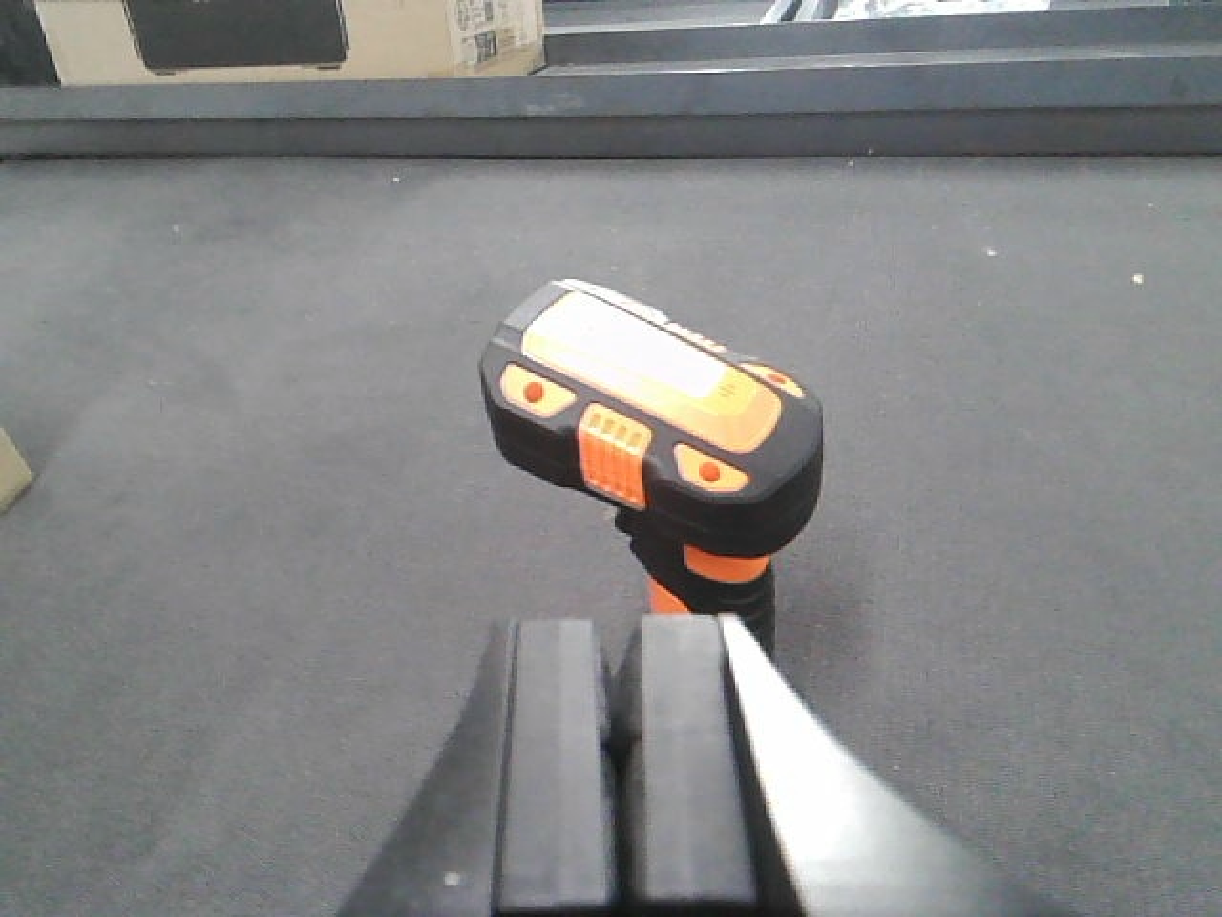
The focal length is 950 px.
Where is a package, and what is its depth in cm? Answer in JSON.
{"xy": [104, 42], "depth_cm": 99.7}
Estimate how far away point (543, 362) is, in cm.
28.0
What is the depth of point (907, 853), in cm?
7.5
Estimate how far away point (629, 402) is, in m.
0.27
